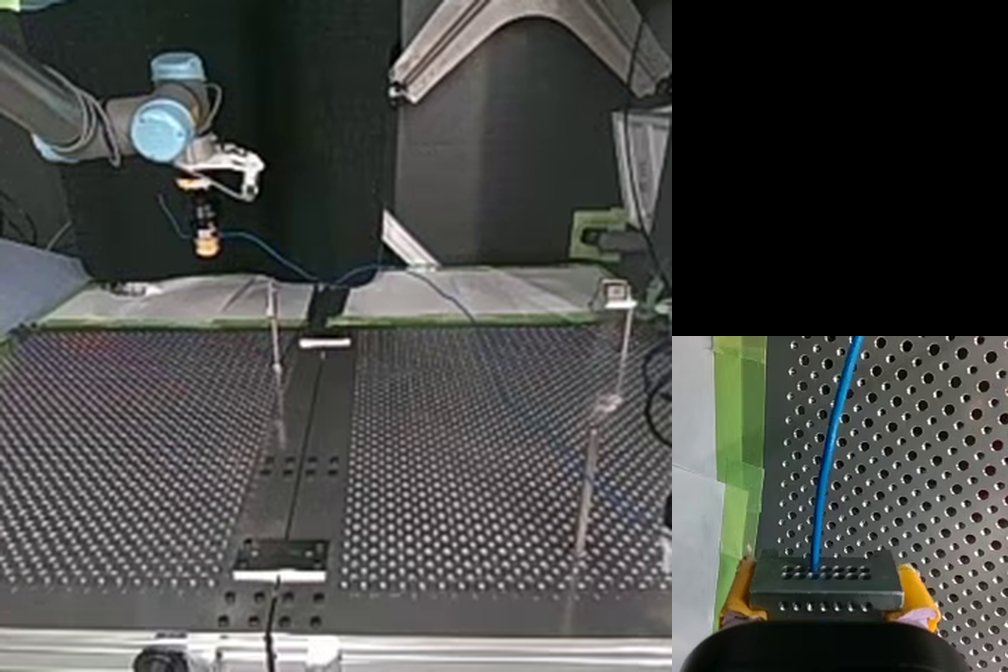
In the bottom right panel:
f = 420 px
(1) Which of the spot at 732,436 or the spot at 937,444 is the shorter distance from the camera?
Solution: The spot at 937,444
(2) How far does the camera sit from the spot at 683,376? A rough figure will do.
Solution: 39 centimeters
(3) What's the distance between the spot at 732,436 and the spot at 683,626? A rough figure will do.
Solution: 26 centimeters
(4) Could you check which is nearer to the camera, the spot at 683,626 or the spot at 728,409?
Solution: The spot at 728,409
(5) How far is the spot at 994,525 from me, looking through this camera? A rough figure will do.
Solution: 35 centimeters
